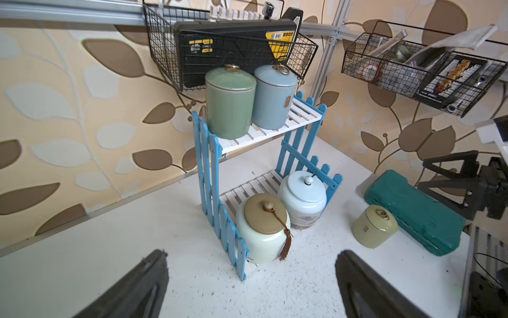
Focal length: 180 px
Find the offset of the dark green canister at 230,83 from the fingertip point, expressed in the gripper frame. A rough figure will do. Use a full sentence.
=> The end effector reaches the dark green canister at 230,83 with its fingertips after moving 1 inch to the left, 2 inches up and 8 inches forward.
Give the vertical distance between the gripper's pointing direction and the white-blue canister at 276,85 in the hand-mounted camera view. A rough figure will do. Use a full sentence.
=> In the eye-in-hand camera, the up/down gap between the gripper's aim and the white-blue canister at 276,85 is 2 inches up.
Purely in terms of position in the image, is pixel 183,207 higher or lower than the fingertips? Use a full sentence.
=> Pixel 183,207 is higher in the image.
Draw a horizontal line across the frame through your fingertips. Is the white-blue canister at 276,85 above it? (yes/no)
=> Yes.
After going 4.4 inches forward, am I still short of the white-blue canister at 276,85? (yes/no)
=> Yes.
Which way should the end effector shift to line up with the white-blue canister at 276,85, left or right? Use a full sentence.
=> To bring the tool in line with the white-blue canister at 276,85, nudge it right.
